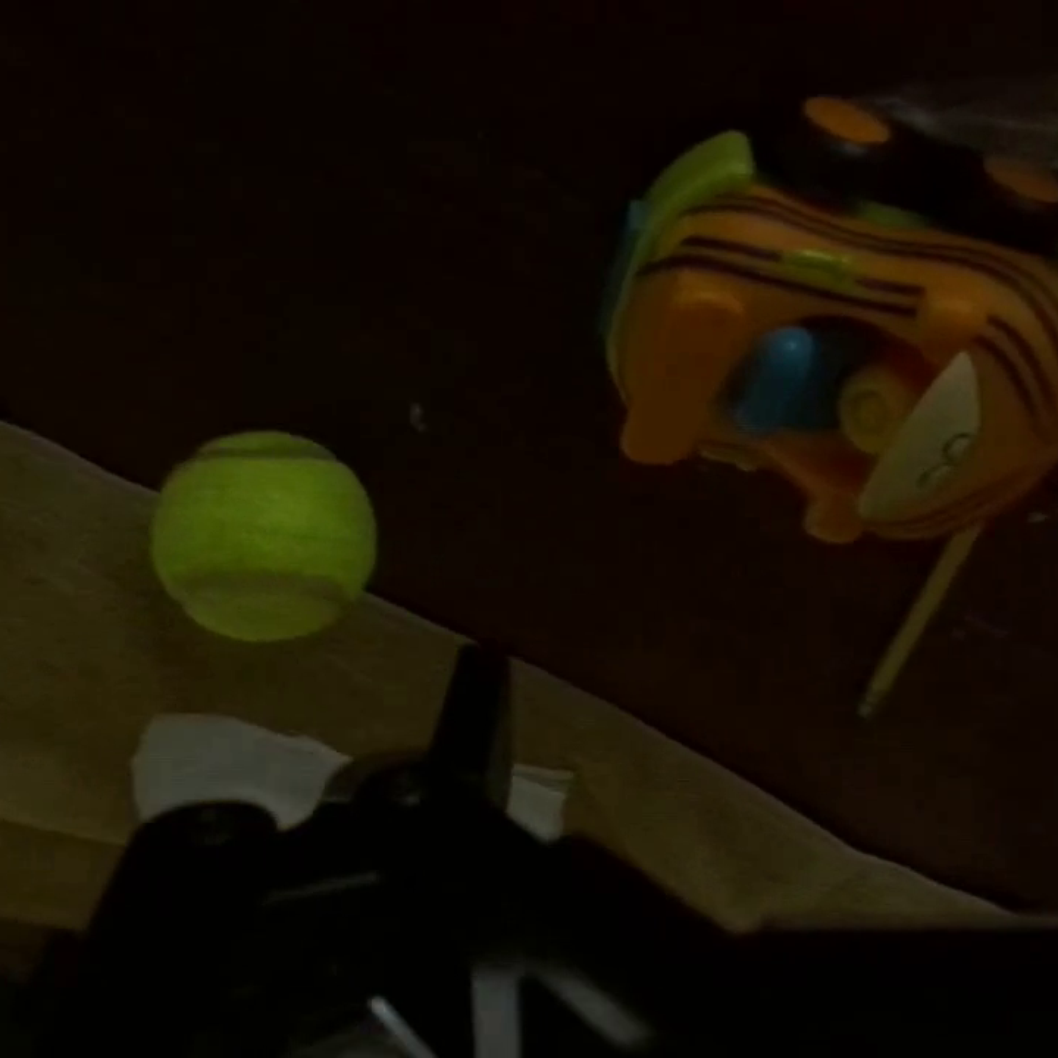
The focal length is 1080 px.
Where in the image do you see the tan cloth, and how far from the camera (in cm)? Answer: (9,516), 35.8 cm
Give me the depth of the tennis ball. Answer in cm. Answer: 28.6 cm
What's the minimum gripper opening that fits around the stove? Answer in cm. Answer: can't see any stove
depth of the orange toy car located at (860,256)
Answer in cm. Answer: 22.7 cm
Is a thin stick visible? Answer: yep
